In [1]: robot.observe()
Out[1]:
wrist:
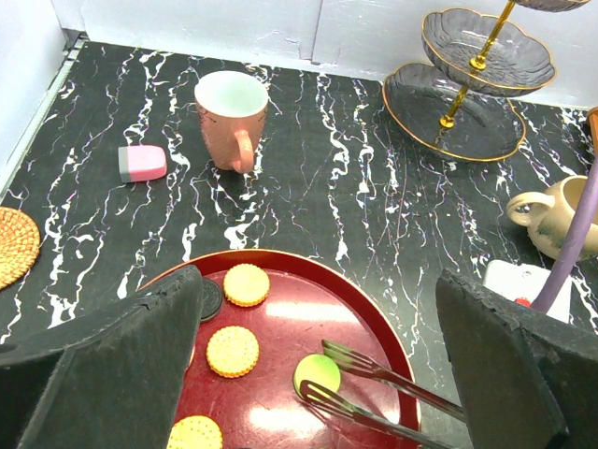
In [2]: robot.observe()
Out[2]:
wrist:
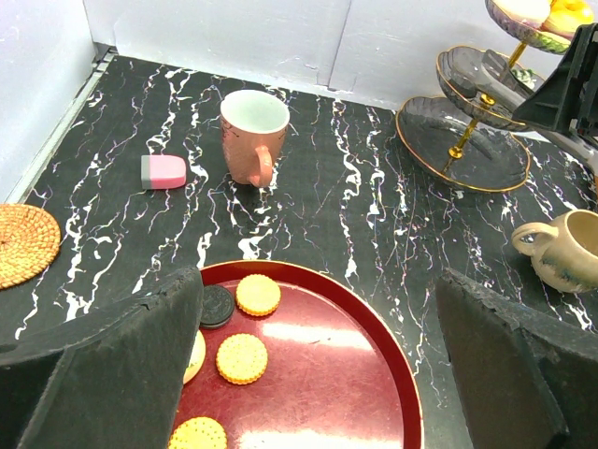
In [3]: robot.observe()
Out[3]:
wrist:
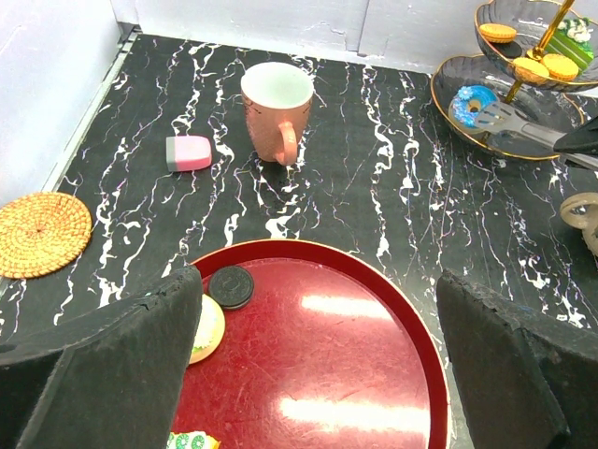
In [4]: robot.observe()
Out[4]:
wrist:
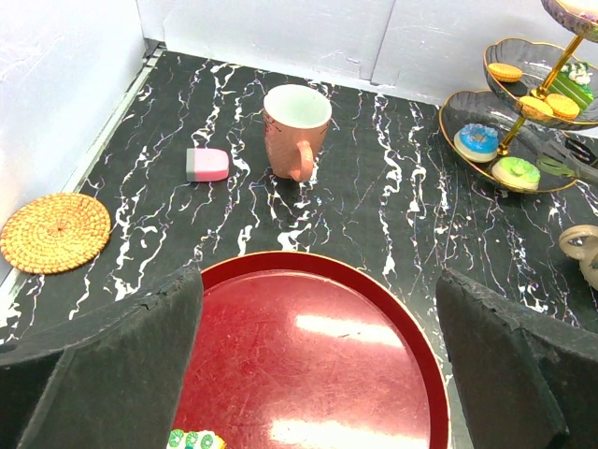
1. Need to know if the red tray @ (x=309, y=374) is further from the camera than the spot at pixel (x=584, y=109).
no
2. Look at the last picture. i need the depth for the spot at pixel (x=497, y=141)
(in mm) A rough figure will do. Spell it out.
six hundred sixteen millimetres
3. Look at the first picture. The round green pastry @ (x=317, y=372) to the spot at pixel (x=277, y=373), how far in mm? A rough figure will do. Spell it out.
thirty-nine millimetres
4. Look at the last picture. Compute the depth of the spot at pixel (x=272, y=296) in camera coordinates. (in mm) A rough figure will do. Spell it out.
four hundred forty millimetres
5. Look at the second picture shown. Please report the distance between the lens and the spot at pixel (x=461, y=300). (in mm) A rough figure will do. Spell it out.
one hundred nineteen millimetres
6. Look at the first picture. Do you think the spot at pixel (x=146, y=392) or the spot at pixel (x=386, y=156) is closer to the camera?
the spot at pixel (x=146, y=392)
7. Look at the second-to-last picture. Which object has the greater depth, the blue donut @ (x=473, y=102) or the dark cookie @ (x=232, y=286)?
the blue donut
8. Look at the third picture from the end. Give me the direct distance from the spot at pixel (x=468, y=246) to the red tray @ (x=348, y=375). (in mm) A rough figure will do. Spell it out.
two hundred sixty-nine millimetres
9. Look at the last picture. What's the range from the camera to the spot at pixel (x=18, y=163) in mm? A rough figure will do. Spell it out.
four hundred fifty-four millimetres
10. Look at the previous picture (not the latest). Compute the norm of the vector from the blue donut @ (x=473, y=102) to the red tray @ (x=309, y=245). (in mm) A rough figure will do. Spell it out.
three hundred twenty-three millimetres
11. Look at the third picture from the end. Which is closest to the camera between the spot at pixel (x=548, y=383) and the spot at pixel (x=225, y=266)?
the spot at pixel (x=548, y=383)
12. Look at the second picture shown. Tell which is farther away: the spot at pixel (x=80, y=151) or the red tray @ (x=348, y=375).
the spot at pixel (x=80, y=151)
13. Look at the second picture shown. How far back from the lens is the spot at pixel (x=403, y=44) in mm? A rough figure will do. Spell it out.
six hundred sixty millimetres
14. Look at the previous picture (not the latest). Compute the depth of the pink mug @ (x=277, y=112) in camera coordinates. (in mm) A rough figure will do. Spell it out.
four hundred forty-four millimetres
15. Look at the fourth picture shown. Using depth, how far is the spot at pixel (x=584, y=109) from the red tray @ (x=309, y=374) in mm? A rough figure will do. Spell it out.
five hundred thirteen millimetres
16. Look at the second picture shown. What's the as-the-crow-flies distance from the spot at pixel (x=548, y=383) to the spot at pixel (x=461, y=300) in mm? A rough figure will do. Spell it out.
forty-eight millimetres
